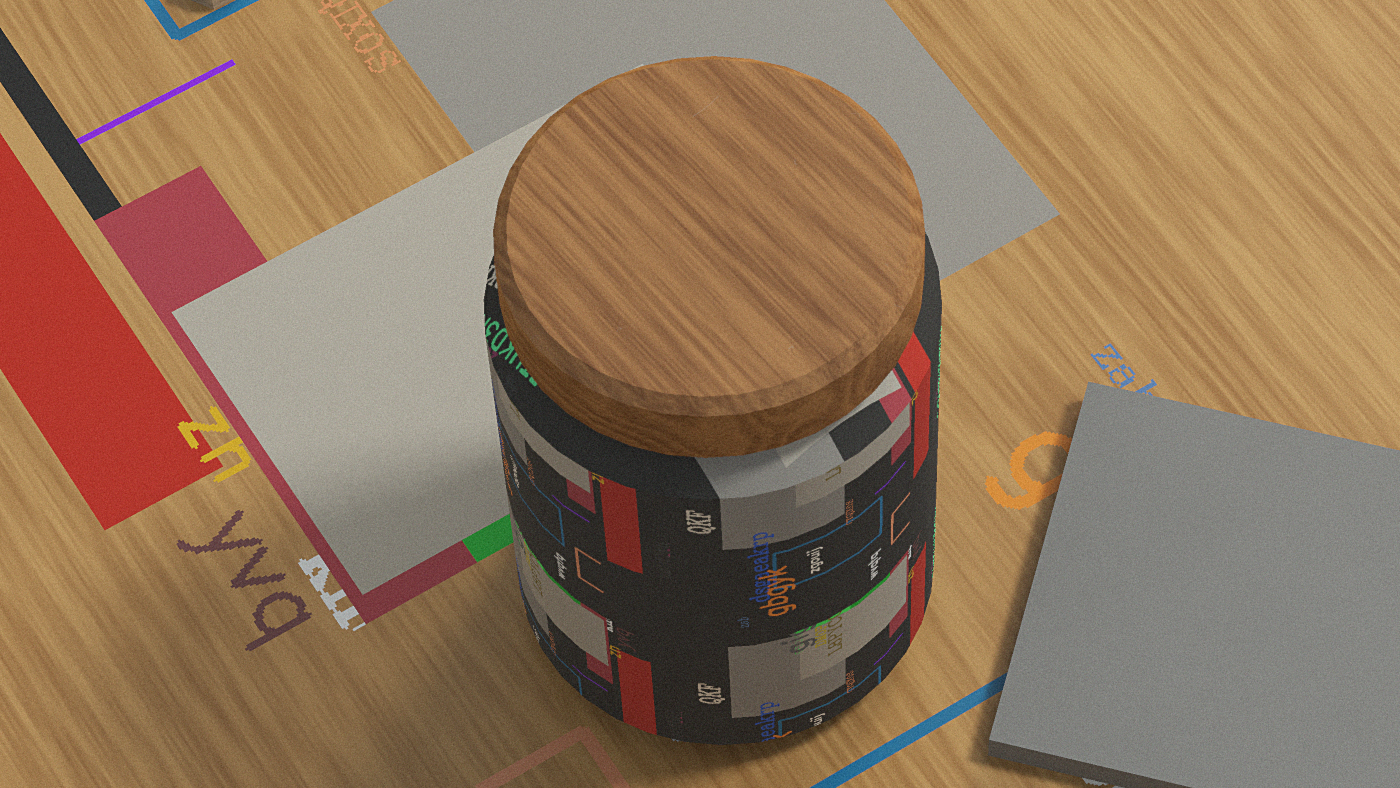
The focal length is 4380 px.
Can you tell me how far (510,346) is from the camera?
0.622 meters

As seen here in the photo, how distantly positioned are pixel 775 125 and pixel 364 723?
12.8cm

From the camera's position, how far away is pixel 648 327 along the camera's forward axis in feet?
1.977

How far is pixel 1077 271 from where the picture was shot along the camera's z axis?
0.726m

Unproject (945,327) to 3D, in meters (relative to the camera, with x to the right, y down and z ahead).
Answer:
(0.040, -0.011, 0.721)

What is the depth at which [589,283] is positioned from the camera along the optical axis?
0.607 meters

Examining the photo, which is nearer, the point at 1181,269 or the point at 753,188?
the point at 753,188

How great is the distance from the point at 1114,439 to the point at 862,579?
0.240 feet

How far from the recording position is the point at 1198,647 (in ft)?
2.239

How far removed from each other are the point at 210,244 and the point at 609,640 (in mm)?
121

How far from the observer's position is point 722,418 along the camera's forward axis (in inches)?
23.54

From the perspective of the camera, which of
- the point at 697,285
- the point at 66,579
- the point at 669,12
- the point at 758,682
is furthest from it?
the point at 669,12

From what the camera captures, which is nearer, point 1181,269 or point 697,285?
point 697,285

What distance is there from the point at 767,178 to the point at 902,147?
0.128 meters

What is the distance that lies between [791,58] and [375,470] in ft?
0.347

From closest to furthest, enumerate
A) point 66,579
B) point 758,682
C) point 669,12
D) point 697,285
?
1. point 697,285
2. point 758,682
3. point 66,579
4. point 669,12

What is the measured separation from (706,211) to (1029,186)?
13.5 centimetres

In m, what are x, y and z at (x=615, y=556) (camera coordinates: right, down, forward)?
(-0.012, 0.023, 0.632)

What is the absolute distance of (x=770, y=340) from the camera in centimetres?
60.1

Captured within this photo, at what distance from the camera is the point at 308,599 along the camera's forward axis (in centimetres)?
69.8

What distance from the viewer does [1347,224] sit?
0.729 meters

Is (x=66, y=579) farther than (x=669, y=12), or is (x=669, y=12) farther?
(x=669, y=12)

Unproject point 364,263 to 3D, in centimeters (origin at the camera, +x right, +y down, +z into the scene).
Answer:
(-5.6, -2.2, 73.1)
